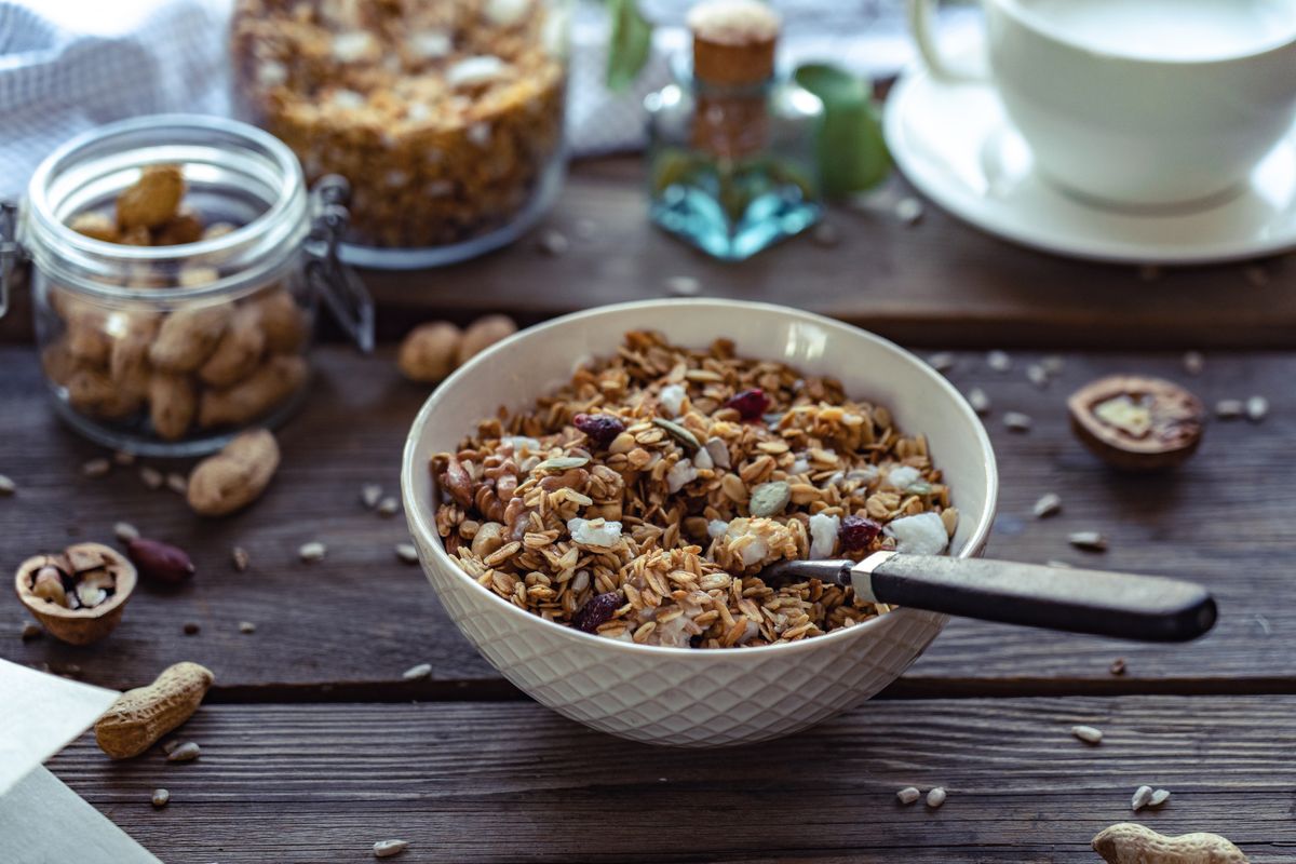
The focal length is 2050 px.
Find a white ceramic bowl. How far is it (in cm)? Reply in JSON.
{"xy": [686, 673], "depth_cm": 50.6}
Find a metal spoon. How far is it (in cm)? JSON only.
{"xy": [1022, 595], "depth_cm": 48.2}
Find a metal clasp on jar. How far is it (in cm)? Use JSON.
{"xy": [332, 266], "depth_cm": 67.8}
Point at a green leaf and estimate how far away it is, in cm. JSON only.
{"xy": [847, 130], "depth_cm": 75.7}
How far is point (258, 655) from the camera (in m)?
0.594
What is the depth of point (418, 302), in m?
0.718
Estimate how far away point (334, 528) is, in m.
0.637
